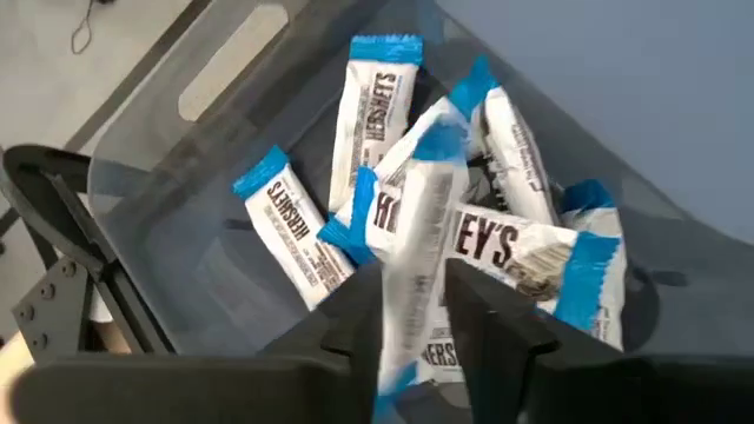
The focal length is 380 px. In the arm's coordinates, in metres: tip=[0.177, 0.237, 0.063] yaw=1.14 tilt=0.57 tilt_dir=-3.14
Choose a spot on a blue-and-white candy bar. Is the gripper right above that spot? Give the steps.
Blue-and-white candy bar: pixel (411, 254)
Spot straight below the gripper: (424, 281)
Offset right in the picture ~ -0.004 m
Offset up in the picture ~ 0.009 m
Picture right, in the arm's axes = (cos(yaw), sin(yaw)) = (cos(1.14), sin(1.14)) = (0.418, 0.909)
Picture up, in the arm's axes = (-sin(yaw), cos(yaw)) = (-0.909, 0.418)
Move = offset right * picture right + offset up * picture up = -0.004 * (0.418, 0.909) + 0.009 * (-0.909, 0.418) = (-0.010, 0.000) m
Goal = tip + move = (0.177, 0.237) + (-0.010, 0.000) = (0.167, 0.237) m
Distance to move = sqrt((-0.010)**2 + 0.000**2) = 0.010 m
Lined up (within 0.02 m)? 0.010 < 0.02, so yes
